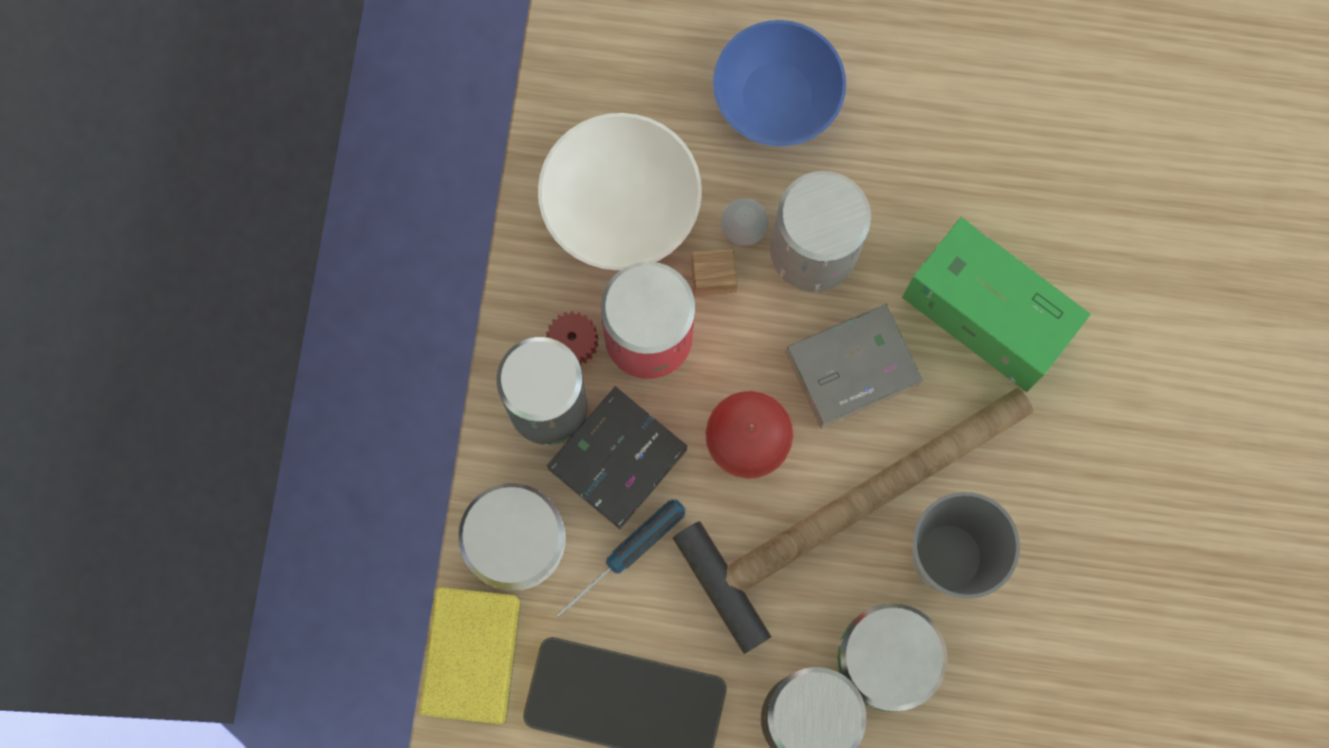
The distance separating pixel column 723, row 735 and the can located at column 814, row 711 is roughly 0.13 m.
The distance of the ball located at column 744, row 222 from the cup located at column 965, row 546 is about 0.32 m.
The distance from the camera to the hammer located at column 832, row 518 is 1.49 m.
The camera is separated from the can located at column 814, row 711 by 1.38 m.
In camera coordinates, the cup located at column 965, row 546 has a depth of 1.51 m.
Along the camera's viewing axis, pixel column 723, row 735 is 1.48 m out.
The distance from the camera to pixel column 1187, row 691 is 1.49 m.
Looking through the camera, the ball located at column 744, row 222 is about 1.53 m away.
